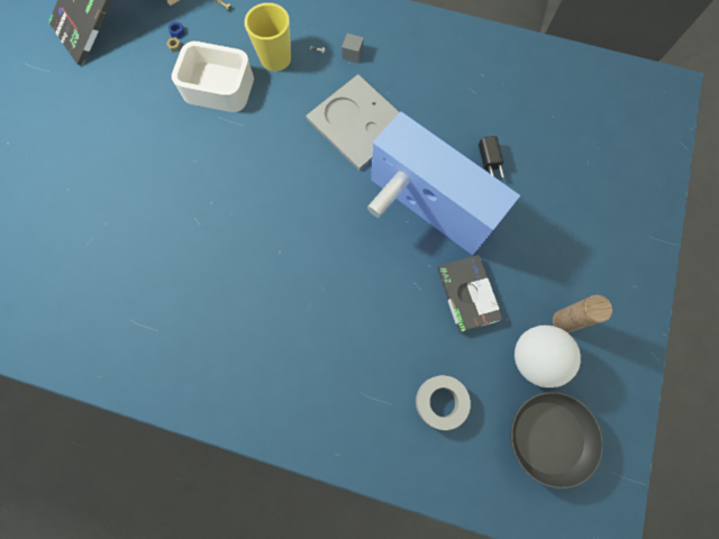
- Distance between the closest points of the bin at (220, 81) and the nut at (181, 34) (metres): 0.05 m
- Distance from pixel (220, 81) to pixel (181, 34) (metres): 0.10 m
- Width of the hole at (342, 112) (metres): 0.05 m
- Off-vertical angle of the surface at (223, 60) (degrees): 1°
